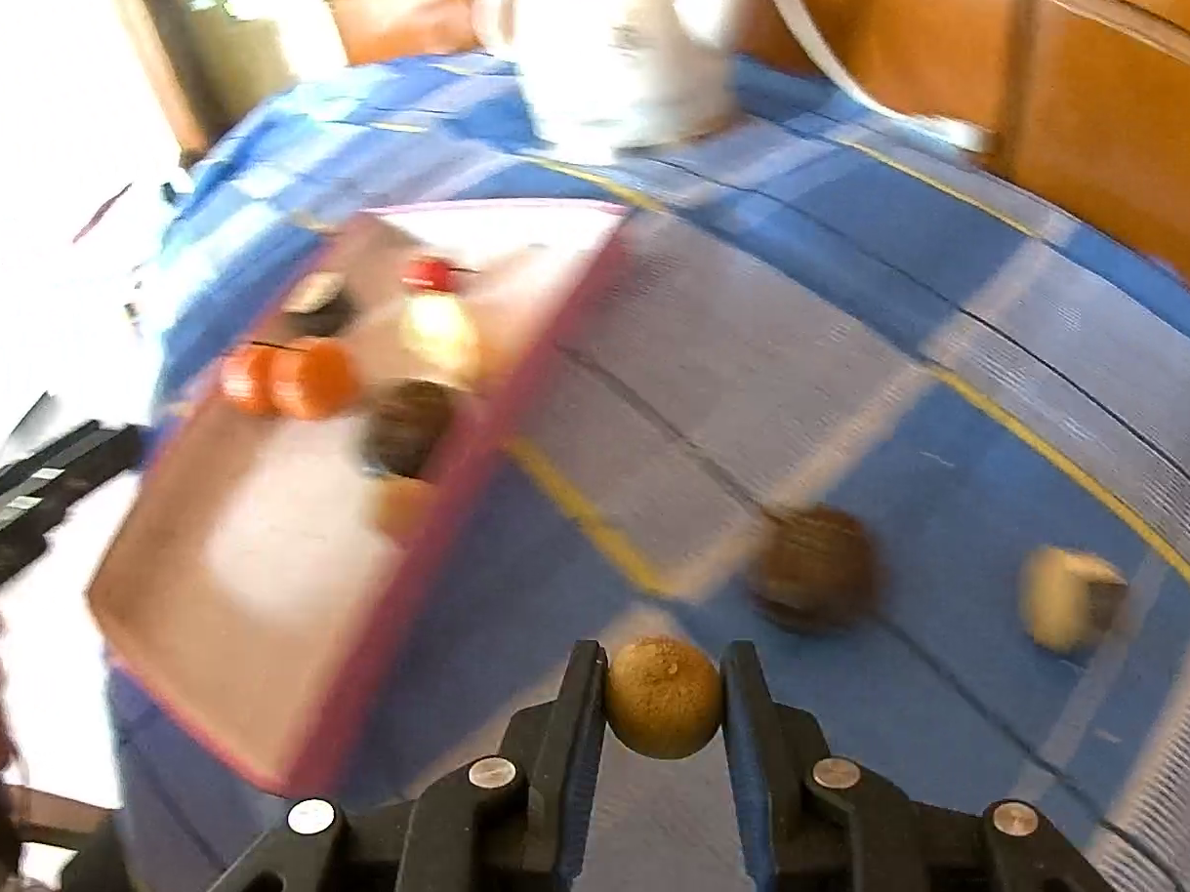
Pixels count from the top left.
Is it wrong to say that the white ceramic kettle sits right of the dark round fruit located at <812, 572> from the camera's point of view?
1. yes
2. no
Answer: 1
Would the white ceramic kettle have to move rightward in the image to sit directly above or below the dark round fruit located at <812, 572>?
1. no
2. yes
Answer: 2
